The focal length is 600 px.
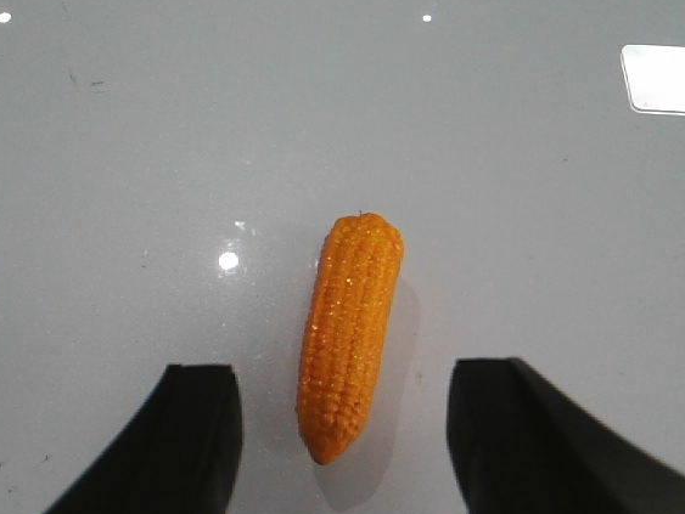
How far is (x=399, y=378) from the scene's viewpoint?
1.085 feet

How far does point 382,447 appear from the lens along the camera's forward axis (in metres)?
0.312

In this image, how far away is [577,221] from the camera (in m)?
0.382

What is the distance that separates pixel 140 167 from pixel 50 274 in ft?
0.308

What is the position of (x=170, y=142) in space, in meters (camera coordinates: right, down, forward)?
(-0.122, -0.082, 0.424)

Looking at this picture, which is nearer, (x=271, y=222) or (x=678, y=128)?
(x=271, y=222)

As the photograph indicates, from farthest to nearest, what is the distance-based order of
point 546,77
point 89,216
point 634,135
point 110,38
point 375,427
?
point 110,38
point 546,77
point 634,135
point 89,216
point 375,427

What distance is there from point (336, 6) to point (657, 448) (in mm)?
396

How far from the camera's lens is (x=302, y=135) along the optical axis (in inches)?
16.74

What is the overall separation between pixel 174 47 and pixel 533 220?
0.309 m

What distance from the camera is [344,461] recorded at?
30.9 cm

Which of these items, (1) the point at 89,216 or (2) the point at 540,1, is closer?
(1) the point at 89,216

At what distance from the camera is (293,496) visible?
301 mm

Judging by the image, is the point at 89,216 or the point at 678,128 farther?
the point at 678,128

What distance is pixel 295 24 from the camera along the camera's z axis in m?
0.489

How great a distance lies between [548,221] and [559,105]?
0.347 feet

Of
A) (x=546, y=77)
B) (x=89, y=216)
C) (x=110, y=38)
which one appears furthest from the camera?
(x=110, y=38)

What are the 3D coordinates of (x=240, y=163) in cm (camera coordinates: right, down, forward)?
(-7.1, -6.5, 41.3)

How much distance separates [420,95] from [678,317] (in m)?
0.225

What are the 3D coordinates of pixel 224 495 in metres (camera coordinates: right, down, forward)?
(-0.019, 0.038, 0.097)

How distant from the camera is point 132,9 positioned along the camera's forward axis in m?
0.503

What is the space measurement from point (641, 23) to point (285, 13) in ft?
0.937

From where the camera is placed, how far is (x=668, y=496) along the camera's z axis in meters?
0.071
